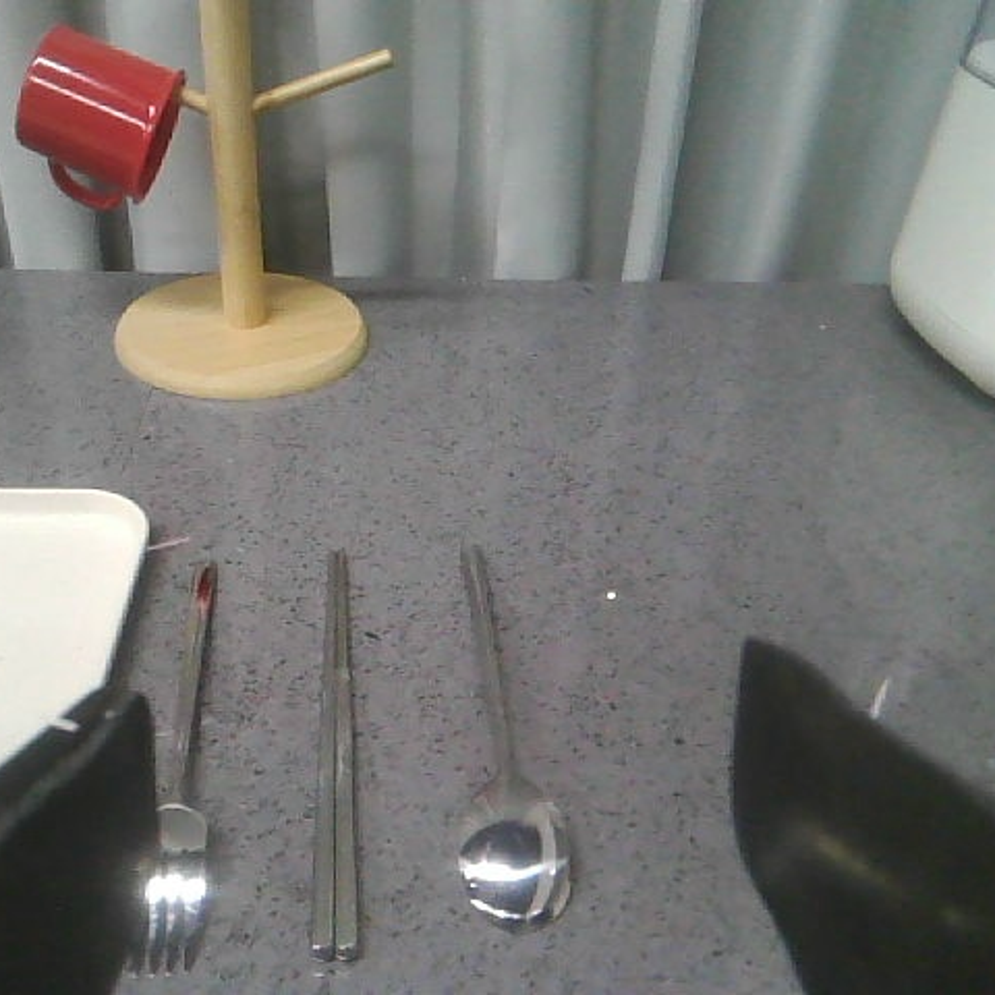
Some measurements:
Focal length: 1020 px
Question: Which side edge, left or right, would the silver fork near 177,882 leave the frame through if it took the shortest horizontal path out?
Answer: left

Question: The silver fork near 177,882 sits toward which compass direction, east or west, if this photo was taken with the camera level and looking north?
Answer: west

